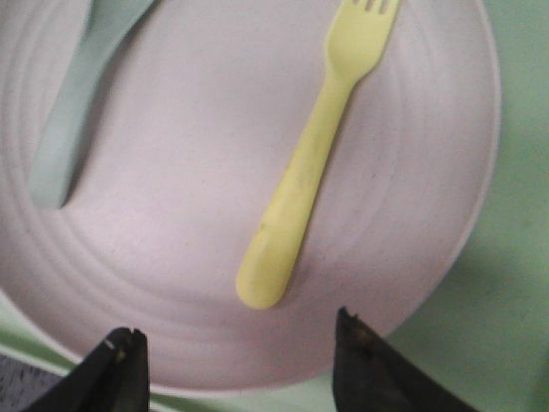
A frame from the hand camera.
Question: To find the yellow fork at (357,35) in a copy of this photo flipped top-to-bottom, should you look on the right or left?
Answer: Right

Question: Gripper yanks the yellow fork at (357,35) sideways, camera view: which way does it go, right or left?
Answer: Left

